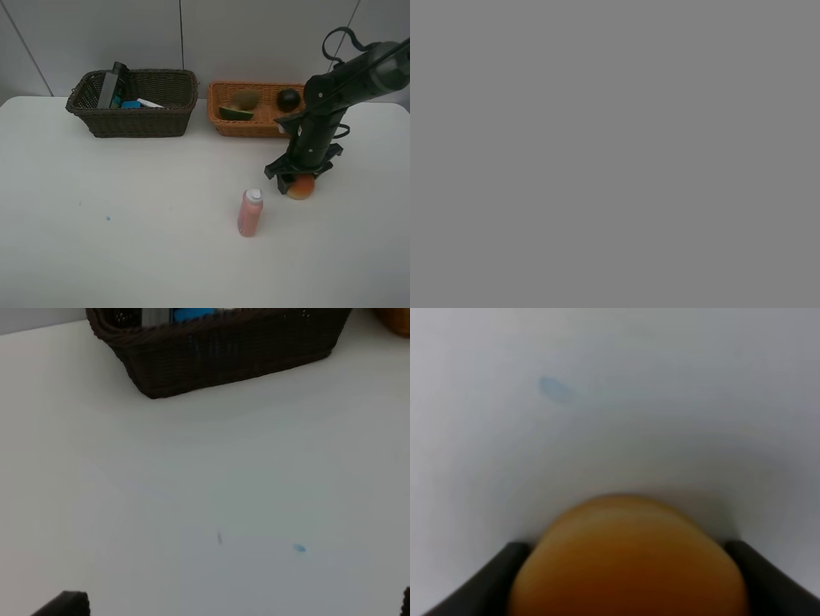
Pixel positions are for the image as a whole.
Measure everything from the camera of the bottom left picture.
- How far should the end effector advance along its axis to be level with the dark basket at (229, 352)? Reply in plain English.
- The axial distance from the jaws to the dark basket at (229, 352) is 0.31 metres.
